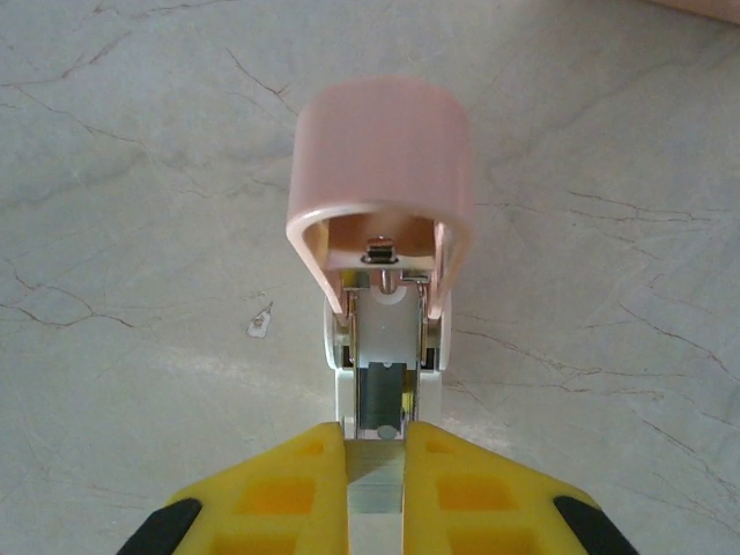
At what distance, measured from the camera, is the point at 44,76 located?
0.383 ft

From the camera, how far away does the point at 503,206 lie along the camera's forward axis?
0.114 m

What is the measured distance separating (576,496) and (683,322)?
77 millimetres

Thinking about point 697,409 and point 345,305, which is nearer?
point 345,305

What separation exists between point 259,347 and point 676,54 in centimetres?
12.6

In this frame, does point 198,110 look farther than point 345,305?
Yes

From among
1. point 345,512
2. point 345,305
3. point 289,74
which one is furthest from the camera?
point 289,74

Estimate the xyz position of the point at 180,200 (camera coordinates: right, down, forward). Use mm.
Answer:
(-49, -21, 120)

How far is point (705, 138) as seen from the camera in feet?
0.352

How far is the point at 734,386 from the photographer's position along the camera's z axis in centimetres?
11.8

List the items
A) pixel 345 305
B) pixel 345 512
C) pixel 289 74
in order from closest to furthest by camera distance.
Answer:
pixel 345 512
pixel 345 305
pixel 289 74

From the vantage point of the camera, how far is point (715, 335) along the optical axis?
11.6 cm

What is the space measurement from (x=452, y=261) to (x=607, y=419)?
3.46 inches

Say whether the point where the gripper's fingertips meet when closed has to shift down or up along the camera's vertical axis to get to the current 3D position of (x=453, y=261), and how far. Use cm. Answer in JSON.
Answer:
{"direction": "up", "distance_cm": 3.8}

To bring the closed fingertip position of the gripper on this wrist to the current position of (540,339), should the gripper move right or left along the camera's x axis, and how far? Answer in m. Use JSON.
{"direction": "right", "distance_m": 0.045}

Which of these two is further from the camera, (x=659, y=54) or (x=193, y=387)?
(x=193, y=387)

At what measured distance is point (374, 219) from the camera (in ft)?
0.216

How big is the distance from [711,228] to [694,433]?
0.180 ft

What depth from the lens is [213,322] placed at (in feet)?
0.412

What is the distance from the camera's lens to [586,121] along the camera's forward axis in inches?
4.28

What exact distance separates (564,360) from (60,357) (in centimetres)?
14.2

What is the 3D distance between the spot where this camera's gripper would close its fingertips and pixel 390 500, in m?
0.015

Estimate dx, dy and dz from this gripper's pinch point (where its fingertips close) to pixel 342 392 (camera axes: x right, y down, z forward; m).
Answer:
(-0.007, -0.009, 0.012)

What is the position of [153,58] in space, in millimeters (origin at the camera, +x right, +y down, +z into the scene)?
(-53, -56, 114)

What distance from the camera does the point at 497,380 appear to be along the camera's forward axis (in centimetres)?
12.2

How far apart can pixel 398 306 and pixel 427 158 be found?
0.175 ft

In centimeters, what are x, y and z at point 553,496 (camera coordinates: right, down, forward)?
(2.6, 3.0, 6.2)
